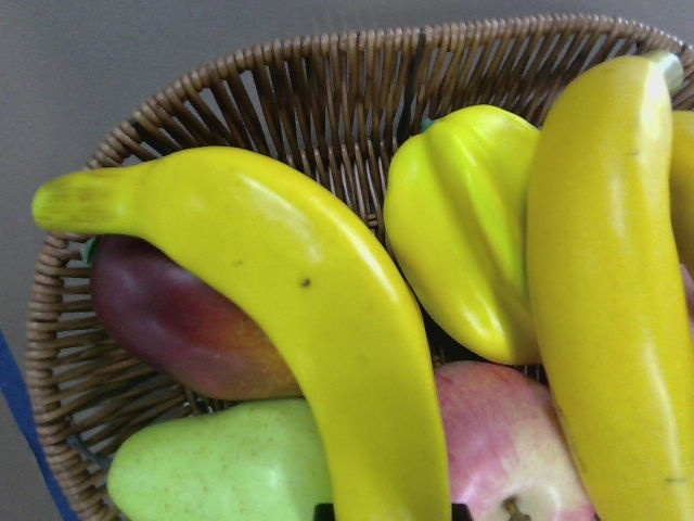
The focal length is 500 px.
point (51, 175) depth from viewpoint (mm) ... 200
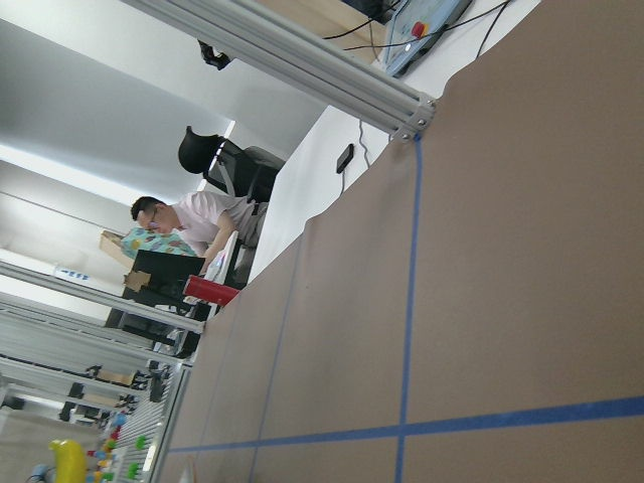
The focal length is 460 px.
point (427, 147) depth from viewpoint (mm) ... 591
